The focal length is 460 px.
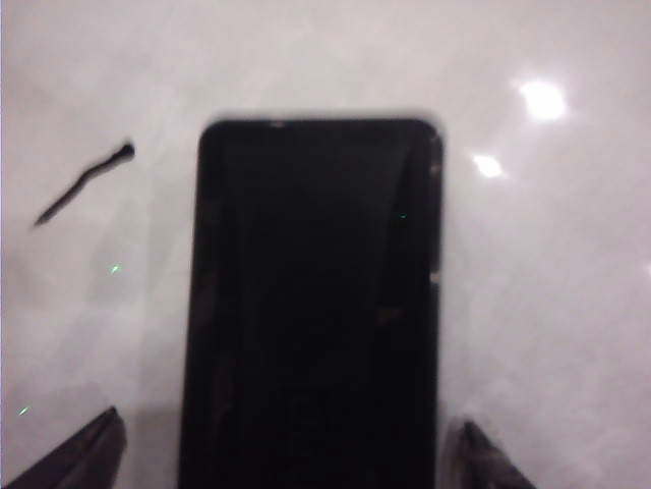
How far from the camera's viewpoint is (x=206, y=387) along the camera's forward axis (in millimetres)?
110

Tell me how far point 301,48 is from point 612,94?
76 millimetres

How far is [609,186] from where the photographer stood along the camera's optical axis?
0.106 m

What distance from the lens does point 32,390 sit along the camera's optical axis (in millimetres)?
131

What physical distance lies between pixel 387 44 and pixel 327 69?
16 mm

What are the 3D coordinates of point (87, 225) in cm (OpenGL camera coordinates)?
(-6.9, 0.5, -13.1)

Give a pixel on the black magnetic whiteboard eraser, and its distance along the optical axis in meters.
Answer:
(310, 307), 0.107 meters

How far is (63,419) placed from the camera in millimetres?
129

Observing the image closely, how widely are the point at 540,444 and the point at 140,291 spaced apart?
0.107 metres

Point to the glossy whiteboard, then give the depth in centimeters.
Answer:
[549, 286], 10.7 centimeters

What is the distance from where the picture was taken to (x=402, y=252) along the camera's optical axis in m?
0.107

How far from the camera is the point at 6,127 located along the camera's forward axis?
0.454ft

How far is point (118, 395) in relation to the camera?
126 mm

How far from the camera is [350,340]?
0.106 metres

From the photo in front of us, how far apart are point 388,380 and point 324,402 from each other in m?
0.015

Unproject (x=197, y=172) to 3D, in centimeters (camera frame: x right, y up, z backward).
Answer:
(-3.4, 1.8, -11.6)
